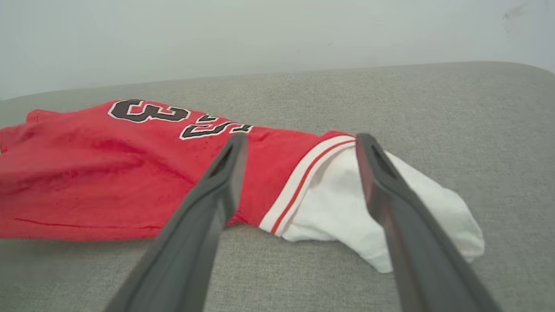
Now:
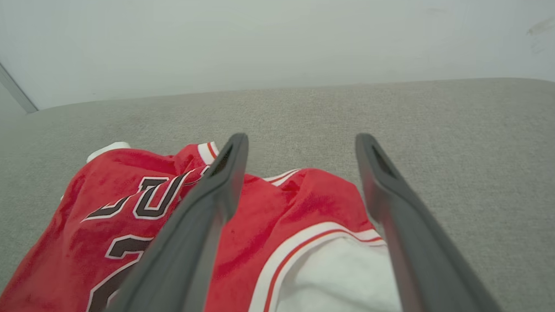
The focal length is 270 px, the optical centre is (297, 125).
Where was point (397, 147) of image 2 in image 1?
[373, 128]
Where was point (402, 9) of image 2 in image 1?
out of view
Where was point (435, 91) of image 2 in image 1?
[413, 74]
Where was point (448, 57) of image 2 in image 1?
[426, 42]
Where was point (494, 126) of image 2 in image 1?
[470, 106]
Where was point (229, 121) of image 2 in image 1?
[199, 106]
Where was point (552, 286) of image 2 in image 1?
[530, 263]
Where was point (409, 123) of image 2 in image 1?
[386, 105]
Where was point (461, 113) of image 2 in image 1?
[438, 94]
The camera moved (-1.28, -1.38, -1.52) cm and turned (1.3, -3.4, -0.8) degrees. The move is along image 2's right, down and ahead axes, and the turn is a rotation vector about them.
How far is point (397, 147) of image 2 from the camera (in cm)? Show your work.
Same point in image 1: (373, 128)
Lens distortion: small
Without the rotation = (373, 128) rotated by (-1.3, 3.4, 0.8) degrees = (391, 135)
Parallax in y = 135 - 147 = -12 px
Pixels from centre = 135 - 125 = 10 px
Depth = (focal length * move down - pixels from centre * move ahead) / parallax = (270 * (-1.38) - 10 * (-1.52)) / (-12) = (-372.6 - (-15.2)) / (-12) = -357.4 / (-12) = 29.8 cm
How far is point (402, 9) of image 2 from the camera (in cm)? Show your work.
Same point in image 1: out of view, so can't triangulate
Depth ≈ 53.0 cm
